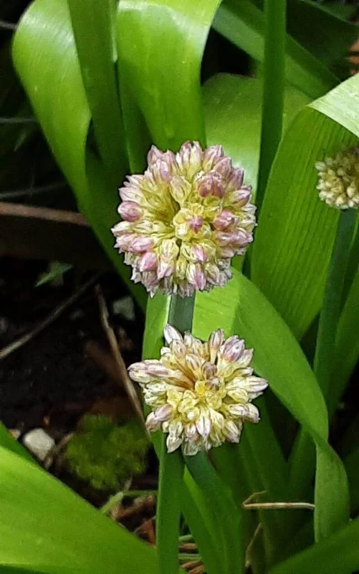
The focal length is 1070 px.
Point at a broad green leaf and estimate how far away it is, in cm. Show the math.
Position in the image: (278, 372)
Edges: (213, 291), (347, 509)
Size in pixels = √((347 − 213)² + (509 − 291)²) = 256 px
Real size ≈ 7.4 cm
Depth = focal length × real size / size in pixels = 1070 × 7.4 / 256 = 30.9 cm
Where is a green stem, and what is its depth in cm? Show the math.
Position in the image: (324, 347)
Edges: (296, 494), (349, 209)
Size in pixels = √((349 − 296)² + (494 − 209)²) = 290 px
Real size ≈ 8.8 cm
Depth = focal length × real size / size in pixels = 1070 × 8.8 / 290 = 32.5 cm
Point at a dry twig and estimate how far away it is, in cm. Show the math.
Position in the image: (119, 356)
Edges: (97, 287), (143, 422)
Size in pixels = √((143 − 97)² + (422 − 287)²) = 143 px
Real size ≈ 6.2 cm
Depth = focal length × real size / size in pixels = 1070 × 6.2 / 143 = 46.4 cm
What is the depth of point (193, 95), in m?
0.34
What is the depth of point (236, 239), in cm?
23.2
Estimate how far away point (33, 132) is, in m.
0.48
